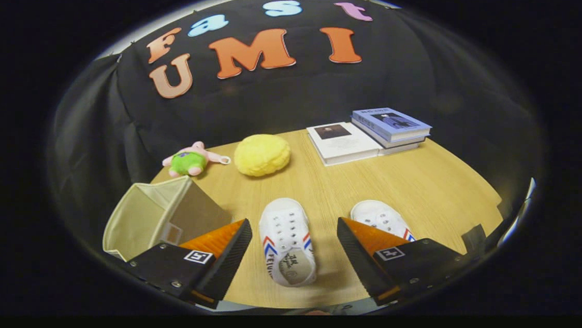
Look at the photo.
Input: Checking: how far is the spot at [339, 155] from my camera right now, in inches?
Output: 13.1 in
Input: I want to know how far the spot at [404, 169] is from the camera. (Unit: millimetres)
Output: 288 mm
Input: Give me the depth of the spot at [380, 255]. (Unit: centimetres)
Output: 6.9 cm
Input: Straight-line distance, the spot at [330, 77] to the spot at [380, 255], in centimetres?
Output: 64.3 cm
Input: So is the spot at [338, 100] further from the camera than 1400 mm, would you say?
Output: no
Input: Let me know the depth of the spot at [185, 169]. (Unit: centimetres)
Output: 37.3 cm
